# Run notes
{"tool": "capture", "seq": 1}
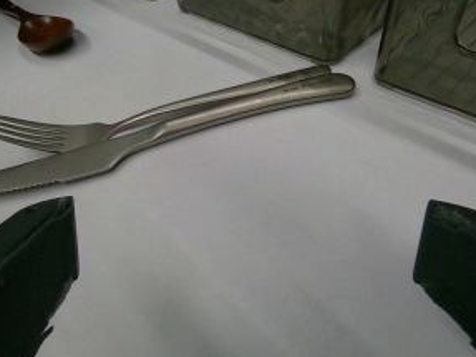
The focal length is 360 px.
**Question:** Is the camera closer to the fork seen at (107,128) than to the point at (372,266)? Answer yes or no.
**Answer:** no

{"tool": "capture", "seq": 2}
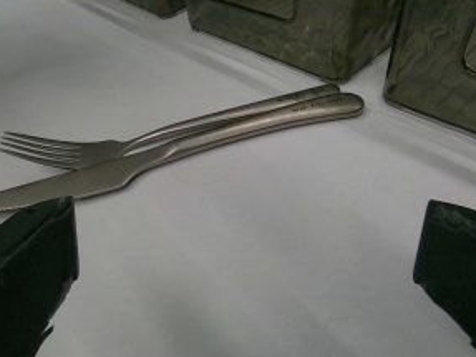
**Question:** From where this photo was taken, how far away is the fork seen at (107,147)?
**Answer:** 20.3cm

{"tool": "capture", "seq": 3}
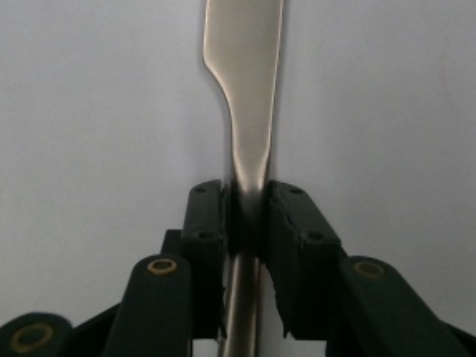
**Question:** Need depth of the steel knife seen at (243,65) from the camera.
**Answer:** 8.5cm

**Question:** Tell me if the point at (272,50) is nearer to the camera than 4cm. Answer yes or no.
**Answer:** no

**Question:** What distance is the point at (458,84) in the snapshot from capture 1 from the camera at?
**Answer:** 17.7cm

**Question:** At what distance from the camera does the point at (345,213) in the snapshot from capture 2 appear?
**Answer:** 15.9cm

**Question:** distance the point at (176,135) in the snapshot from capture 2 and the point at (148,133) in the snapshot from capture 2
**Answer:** 1.7cm

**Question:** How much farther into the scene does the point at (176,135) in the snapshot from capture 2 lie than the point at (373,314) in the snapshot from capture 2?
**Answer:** 7.6cm

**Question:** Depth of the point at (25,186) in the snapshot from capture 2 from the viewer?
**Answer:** 18.5cm

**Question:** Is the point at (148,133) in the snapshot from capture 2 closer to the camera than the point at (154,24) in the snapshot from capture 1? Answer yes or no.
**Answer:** yes

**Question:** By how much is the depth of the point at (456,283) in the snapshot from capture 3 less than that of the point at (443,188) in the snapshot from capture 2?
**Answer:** 4.9cm

